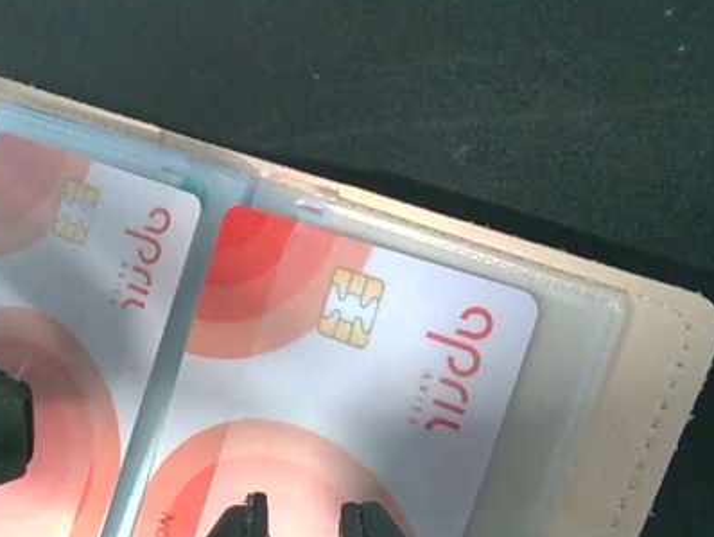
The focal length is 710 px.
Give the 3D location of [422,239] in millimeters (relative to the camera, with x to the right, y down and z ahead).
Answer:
(10, -4, 112)

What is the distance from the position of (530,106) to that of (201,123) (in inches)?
2.40

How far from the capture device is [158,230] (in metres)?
0.12

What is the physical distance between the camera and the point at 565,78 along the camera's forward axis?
4.40 inches

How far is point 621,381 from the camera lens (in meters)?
0.10

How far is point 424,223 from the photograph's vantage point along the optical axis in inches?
4.44

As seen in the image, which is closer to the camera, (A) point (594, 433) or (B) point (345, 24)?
(A) point (594, 433)

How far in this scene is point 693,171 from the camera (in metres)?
0.10

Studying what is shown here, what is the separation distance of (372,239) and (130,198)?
0.152ft

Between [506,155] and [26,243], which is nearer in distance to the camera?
[506,155]

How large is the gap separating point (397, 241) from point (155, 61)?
0.07 m

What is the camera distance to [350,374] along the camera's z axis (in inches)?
4.40

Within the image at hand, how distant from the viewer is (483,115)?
11.6 centimetres

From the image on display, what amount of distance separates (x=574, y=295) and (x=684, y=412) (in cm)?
2.1

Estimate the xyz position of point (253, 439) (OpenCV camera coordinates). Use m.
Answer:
(-0.017, 0.029, 0.116)

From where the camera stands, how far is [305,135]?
127 millimetres

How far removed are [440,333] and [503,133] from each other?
3.3 centimetres

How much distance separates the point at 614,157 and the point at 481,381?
3.8 centimetres

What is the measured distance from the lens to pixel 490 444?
0.10 metres

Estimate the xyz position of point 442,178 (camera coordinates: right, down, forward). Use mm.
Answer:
(14, -15, 117)

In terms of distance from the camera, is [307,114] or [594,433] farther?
[307,114]
